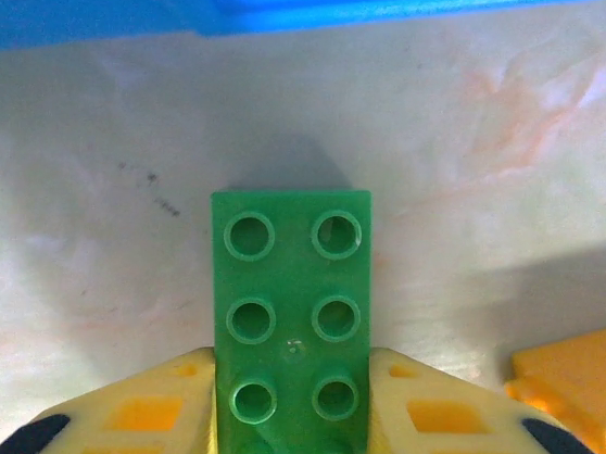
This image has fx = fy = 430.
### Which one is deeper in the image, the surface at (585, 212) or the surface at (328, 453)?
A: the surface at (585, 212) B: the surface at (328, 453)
A

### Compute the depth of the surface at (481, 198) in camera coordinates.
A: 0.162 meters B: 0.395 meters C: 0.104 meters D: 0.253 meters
C

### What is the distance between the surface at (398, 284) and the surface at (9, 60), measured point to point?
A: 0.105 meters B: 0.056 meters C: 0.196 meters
A

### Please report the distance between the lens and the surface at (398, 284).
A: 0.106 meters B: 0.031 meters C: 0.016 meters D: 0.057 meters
A

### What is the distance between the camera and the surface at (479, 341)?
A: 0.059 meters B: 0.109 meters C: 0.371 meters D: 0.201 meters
B

